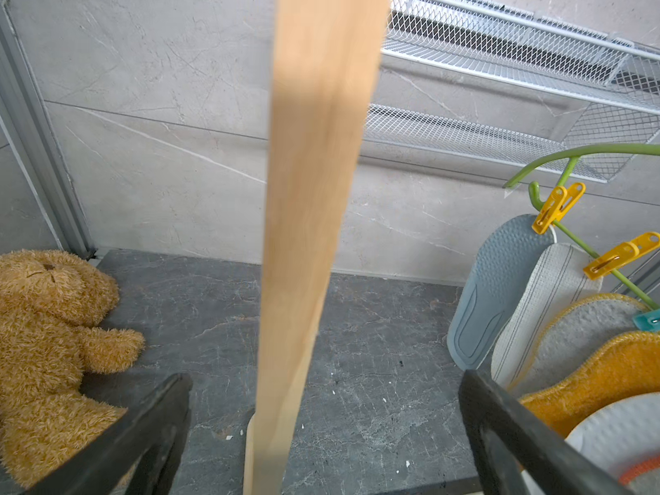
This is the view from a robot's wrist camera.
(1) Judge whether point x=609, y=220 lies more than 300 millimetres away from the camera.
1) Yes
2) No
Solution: 1
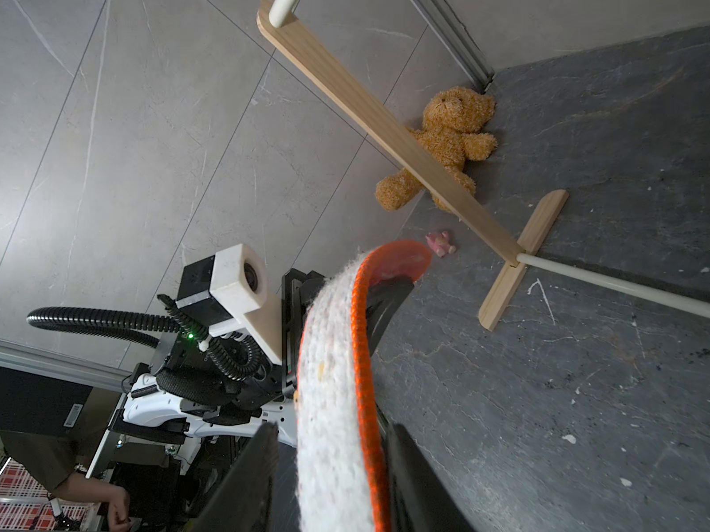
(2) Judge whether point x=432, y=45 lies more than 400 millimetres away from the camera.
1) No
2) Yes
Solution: 2
